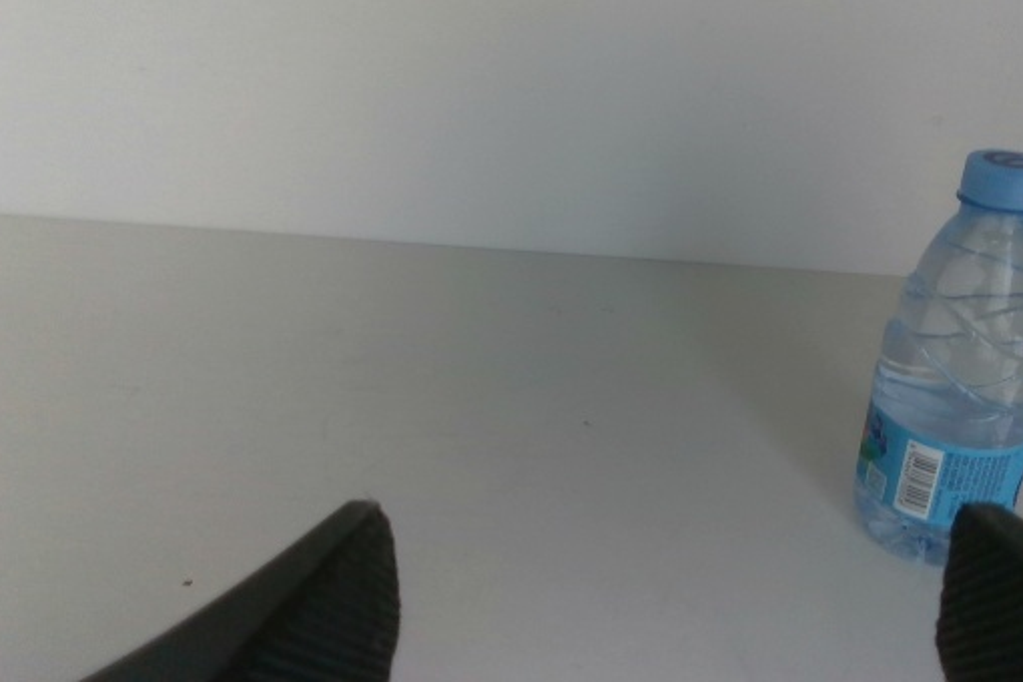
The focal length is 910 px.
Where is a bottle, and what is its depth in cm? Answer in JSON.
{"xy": [969, 342], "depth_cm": 33.5}
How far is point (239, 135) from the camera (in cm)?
61.6
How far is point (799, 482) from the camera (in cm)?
42.6
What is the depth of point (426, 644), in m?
0.33
